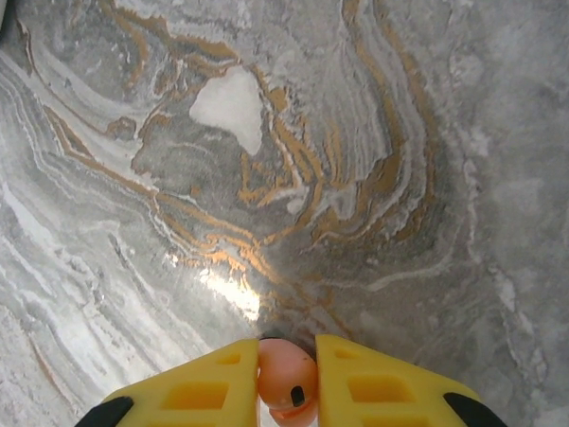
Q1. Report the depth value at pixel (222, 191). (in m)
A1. Depth: 0.097 meters.

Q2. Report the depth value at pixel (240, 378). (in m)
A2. Depth: 0.070 meters.

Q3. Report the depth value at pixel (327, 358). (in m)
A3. Depth: 0.078 meters.

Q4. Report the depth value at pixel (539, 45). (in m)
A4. Depth: 0.073 meters.

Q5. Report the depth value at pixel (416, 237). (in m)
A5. Depth: 0.085 meters.

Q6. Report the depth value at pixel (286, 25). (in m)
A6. Depth: 0.086 meters.

